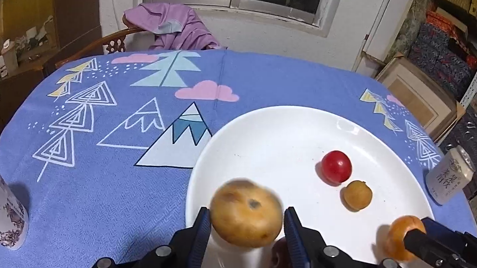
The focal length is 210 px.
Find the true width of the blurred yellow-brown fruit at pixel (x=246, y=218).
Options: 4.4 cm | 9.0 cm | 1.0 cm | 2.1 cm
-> 4.4 cm
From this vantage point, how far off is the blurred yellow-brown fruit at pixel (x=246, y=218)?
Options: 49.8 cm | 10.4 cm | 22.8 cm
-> 10.4 cm
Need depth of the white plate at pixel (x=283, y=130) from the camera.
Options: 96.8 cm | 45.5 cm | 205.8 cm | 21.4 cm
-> 21.4 cm
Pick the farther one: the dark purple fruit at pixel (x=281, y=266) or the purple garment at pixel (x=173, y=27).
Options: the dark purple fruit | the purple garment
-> the purple garment
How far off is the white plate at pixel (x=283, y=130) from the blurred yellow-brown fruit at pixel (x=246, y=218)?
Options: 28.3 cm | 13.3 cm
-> 13.3 cm
